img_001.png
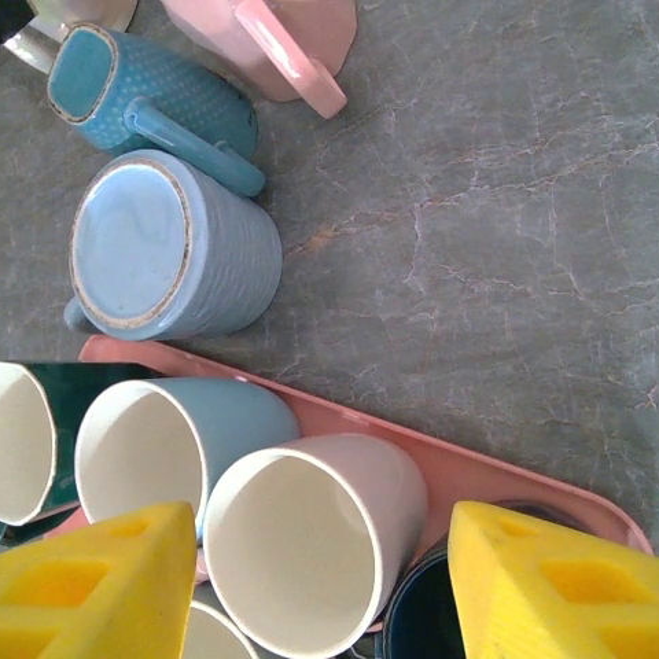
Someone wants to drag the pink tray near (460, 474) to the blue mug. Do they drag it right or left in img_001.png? left
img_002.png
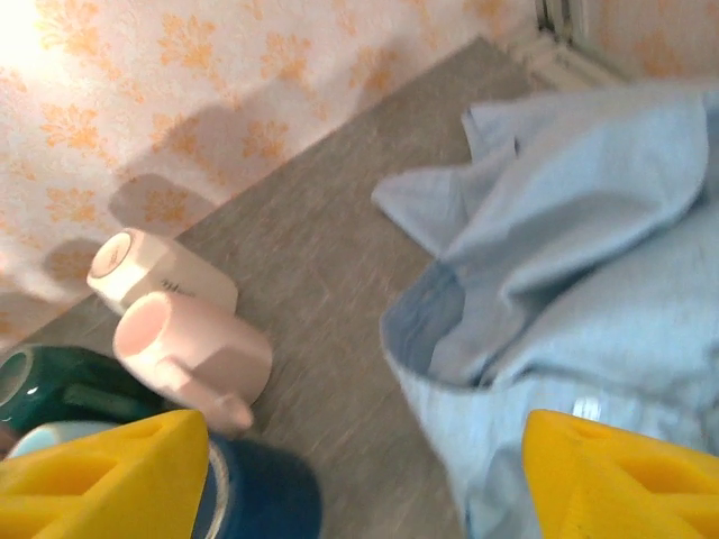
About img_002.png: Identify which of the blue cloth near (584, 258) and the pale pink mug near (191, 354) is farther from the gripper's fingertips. the pale pink mug
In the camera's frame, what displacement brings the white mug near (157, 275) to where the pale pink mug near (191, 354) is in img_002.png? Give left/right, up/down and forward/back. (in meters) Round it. right by 0.05 m, then down by 0.05 m, then back by 0.05 m
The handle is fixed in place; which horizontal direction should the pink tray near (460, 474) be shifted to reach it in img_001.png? left
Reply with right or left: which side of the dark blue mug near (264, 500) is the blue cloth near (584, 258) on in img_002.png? right
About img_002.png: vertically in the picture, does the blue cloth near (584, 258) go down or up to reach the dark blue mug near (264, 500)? down
